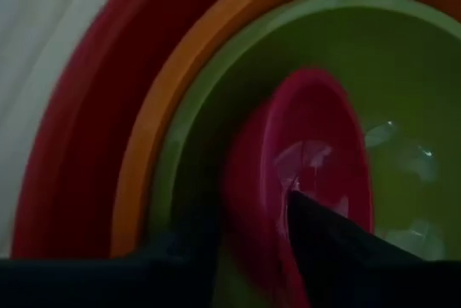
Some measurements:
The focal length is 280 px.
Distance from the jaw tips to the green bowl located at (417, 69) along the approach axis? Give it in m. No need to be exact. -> 0.05 m.
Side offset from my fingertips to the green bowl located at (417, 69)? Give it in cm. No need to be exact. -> Right: 8 cm.
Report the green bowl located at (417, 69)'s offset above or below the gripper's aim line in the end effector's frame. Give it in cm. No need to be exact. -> Up: 5 cm.
